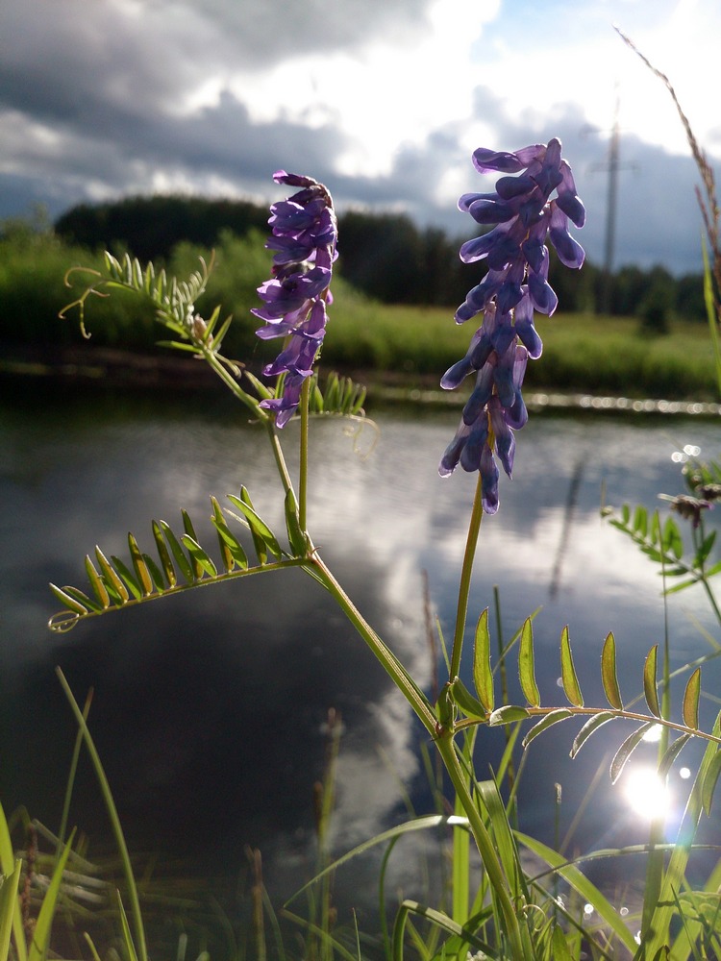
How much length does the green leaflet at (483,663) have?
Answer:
1.5 cm
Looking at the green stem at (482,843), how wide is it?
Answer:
0.2 cm
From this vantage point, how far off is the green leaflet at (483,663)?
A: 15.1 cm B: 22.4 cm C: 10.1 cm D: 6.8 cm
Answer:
A
